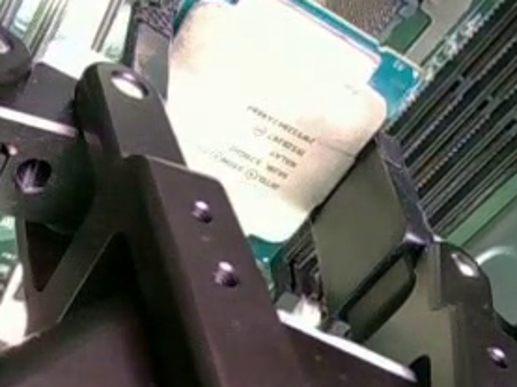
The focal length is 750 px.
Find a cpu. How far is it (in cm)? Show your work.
Pixel: (299, 83)
Edges: (174, 42), (350, 162)
Size in pixels = √((350 - 174)² + (162 - 42)²) = 213 px
True size ≈ 3.9 cm
Depth = focal length × true size / size in pixels = 750 × 3.9 / 213 = 13.7 cm
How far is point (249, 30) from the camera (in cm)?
12.3
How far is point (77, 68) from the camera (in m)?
0.186
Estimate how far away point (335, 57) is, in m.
0.128
